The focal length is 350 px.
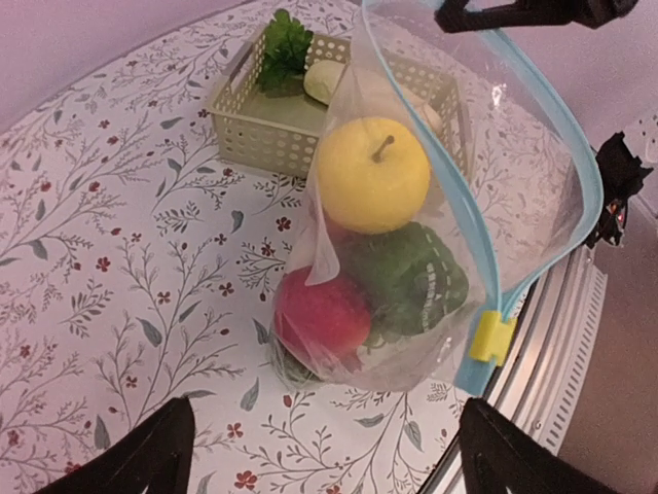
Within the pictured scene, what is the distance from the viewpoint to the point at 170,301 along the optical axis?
0.310 m

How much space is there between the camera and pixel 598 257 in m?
0.446

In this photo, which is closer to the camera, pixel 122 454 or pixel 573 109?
pixel 122 454

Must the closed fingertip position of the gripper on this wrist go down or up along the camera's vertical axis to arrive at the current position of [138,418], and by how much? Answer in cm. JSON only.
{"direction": "down", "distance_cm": 10.4}

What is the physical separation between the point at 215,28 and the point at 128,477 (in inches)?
26.40

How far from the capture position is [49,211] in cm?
32.3

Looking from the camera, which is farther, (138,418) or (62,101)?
(62,101)

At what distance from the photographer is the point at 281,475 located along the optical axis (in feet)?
0.836

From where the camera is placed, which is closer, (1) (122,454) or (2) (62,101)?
(1) (122,454)

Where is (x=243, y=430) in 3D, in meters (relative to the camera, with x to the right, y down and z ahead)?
(-0.071, 0.163, 0.268)

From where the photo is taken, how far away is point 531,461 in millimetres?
57

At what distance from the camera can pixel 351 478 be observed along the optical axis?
10.36 inches

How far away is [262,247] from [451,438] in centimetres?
27.3

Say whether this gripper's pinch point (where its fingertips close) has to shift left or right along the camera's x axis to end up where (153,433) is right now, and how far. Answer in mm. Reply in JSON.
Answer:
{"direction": "left", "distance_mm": 43}

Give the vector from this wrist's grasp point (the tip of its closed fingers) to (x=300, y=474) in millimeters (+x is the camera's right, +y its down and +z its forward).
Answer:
(-22, 149, 164)

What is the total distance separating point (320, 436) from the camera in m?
0.277

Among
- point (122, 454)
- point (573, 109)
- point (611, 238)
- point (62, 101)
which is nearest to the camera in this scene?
point (122, 454)

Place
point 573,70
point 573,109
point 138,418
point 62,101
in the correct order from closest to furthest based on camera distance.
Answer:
1. point 138,418
2. point 62,101
3. point 573,70
4. point 573,109

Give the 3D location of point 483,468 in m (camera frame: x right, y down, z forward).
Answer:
(0.045, 0.064, 0.078)

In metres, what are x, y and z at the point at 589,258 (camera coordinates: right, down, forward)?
(0.409, 0.026, 0.438)

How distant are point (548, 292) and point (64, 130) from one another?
0.693m

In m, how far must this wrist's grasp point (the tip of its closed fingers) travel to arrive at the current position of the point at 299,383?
0.214

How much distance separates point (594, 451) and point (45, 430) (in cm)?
61.4

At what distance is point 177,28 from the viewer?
529mm

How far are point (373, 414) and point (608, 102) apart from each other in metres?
0.729

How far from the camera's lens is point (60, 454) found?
21.6cm

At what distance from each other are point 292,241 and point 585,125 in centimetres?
68.2
